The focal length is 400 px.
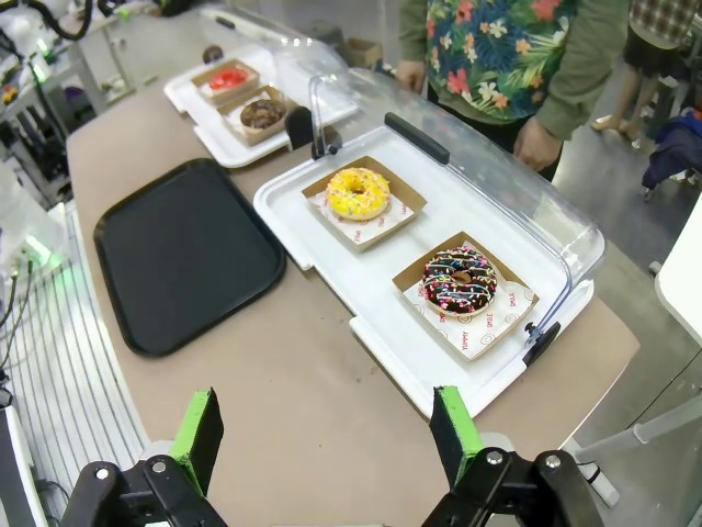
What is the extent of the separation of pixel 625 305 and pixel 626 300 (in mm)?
31

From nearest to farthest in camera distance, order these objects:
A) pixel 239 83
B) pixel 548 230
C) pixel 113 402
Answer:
pixel 548 230 → pixel 113 402 → pixel 239 83

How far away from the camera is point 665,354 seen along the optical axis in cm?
125.0

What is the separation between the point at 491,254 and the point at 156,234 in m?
0.52

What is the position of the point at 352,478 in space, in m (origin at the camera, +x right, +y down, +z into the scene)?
(0.001, 0.225, 0.393)

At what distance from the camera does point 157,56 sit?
114.76 inches

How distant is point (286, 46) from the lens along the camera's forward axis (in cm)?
58.1

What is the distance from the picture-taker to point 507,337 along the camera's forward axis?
0.46m

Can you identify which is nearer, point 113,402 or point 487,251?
point 487,251

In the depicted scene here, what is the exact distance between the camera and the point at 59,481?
0.50m

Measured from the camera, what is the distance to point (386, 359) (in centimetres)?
44.3

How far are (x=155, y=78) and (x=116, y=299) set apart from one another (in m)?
2.94

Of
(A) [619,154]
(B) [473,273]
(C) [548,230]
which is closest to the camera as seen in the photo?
(C) [548,230]

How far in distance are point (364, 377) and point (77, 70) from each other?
211.7cm

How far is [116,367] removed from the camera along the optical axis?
2.024 feet

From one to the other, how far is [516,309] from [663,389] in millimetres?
1315

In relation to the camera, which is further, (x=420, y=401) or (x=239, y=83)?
(x=239, y=83)

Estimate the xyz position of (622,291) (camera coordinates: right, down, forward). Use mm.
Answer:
(1171, 87, 1441)

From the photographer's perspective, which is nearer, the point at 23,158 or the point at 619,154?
the point at 23,158

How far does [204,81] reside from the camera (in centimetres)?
86.5

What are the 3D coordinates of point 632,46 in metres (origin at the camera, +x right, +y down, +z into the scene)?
(1.535, -1.228, 1.526)

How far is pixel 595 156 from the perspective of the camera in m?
1.92

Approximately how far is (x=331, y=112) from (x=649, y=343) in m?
1.53
